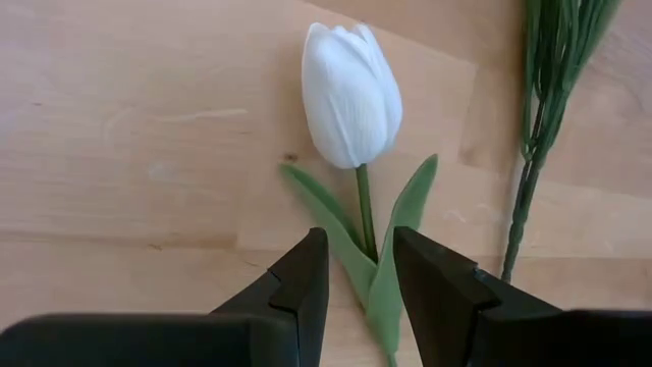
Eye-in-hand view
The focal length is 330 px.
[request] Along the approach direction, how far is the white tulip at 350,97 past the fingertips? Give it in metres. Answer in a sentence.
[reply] In the pointing direction, the distance still to close between the jaws and the white tulip at 350,97 is 0.019 metres.
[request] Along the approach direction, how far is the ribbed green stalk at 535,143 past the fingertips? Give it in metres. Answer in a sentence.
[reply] In the pointing direction, the distance still to close between the jaws and the ribbed green stalk at 535,143 is 0.077 metres.
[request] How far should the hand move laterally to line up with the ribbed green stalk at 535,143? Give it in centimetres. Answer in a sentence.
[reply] To line the gripper up with the ribbed green stalk at 535,143, it needs to move 10.1 centimetres right.
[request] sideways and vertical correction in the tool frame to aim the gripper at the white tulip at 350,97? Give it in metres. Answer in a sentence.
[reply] The alignment correction needed for the white tulip at 350,97 in gripper coordinates is 0.003 metres left and 0.046 metres up.
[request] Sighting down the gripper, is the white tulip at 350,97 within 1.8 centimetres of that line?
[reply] No.
